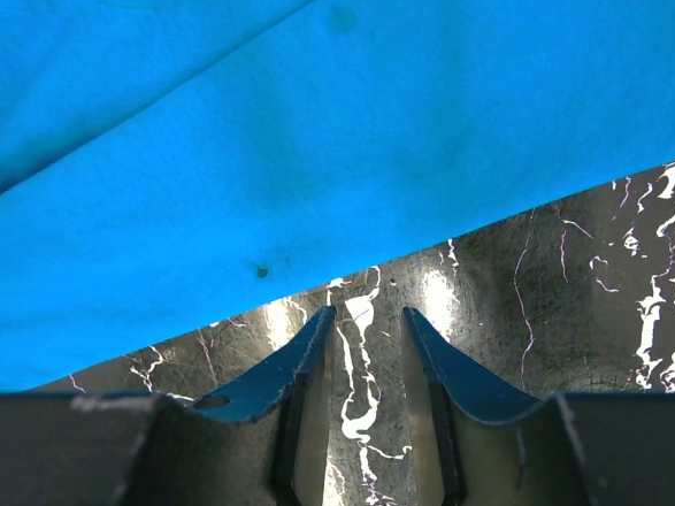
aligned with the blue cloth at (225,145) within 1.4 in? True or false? False.
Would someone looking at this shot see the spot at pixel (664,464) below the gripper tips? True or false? True.
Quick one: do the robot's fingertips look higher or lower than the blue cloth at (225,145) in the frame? The robot's fingertips are lower in the frame.
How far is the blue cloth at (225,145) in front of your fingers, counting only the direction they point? Estimated 8.6 cm.
